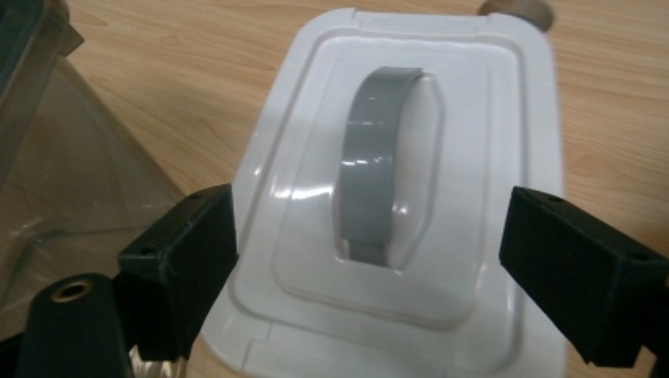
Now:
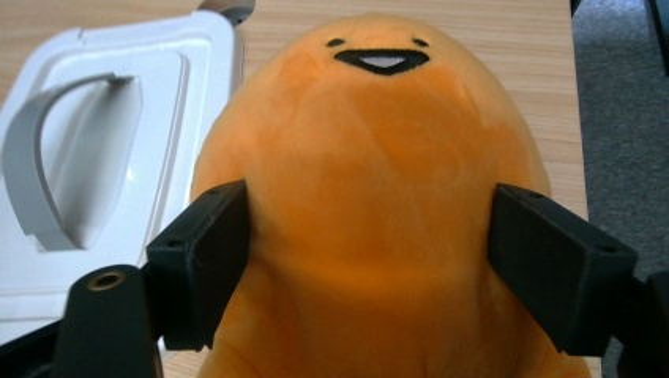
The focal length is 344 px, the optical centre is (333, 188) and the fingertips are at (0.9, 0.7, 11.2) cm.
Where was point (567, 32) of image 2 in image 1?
out of view
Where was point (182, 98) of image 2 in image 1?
[489, 111]
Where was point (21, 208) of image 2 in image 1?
[349, 210]
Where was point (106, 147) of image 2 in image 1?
[404, 154]
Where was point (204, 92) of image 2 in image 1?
[517, 110]
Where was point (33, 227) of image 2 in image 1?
[352, 233]
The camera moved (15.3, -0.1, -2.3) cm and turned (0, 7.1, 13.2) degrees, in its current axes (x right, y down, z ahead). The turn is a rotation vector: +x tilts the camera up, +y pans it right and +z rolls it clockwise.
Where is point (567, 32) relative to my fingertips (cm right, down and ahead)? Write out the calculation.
In image 1: out of view, so can't triangulate
Depth ≈ 21.9 cm
Right of the camera ≈ 15.0 cm
Down from the camera ≈ -10.1 cm
From the fingertips = (right, down, depth) - fingertips = (15.0, -10.1, 21.9) - (0.9, 0.7, 11.2) = (14.1, -10.8, 10.7) cm
Is that point where the fingertips would close? no
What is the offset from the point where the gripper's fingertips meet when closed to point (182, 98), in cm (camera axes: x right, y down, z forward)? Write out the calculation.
In image 1: (489, 111)
Lens distortion: small
With the camera's turn undone = (489, 111) rotated by (0, -7.1, -13.2) degrees = (420, 87)
Shift in x = 420 - 182 = 238 px
Pixels from centre = 420 - 333 = 87 px
Depth = (focal length × move right - pixels from centre × move ahead) / shift = (344 × 15.3 - 87 × (-2.3)) / 238 = (5263.2 - (-200.1)) / 238 = 5463.3 / 238 = 23.0 cm
Right of the camera ≈ -10.2 cm
Down from the camera ≈ -6.1 cm
From the fingertips = (right, down, depth) - fingertips = (-10.2, -6.1, 23.0) - (0.9, 0.7, 11.2) = (-11.1, -6.8, 11.8) cm
Is that point where the fingertips would close? no
